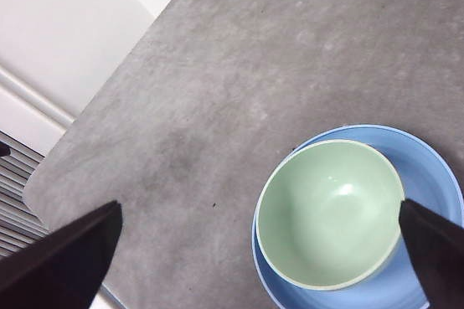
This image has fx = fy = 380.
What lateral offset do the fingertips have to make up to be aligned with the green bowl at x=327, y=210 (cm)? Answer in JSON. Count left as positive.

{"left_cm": -6.7}

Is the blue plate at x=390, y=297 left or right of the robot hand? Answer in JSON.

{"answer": "right"}

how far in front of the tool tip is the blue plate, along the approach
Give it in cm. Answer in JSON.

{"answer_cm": 13.4}

